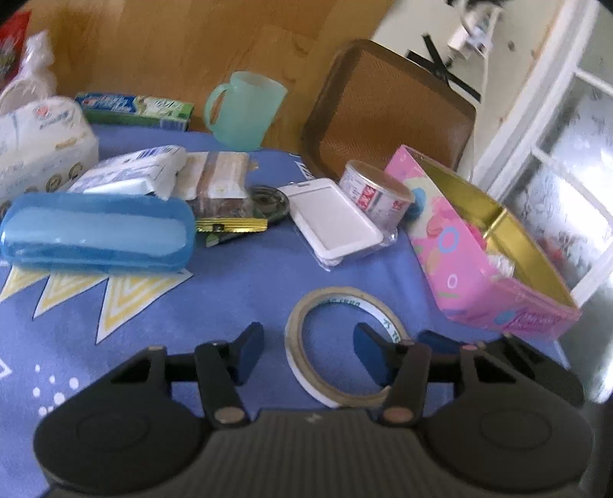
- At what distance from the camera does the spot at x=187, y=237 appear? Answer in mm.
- Estimated at 160 millimetres.
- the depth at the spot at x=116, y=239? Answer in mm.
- Depth: 133 millimetres.
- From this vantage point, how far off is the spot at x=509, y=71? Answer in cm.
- 43.0 centimetres from the camera.
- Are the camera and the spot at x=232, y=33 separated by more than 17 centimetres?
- Yep
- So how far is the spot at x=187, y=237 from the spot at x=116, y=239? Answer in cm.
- I get 4.5 centimetres.
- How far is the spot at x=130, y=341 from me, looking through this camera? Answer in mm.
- The spot at x=130, y=341 sits about 123 millimetres away.
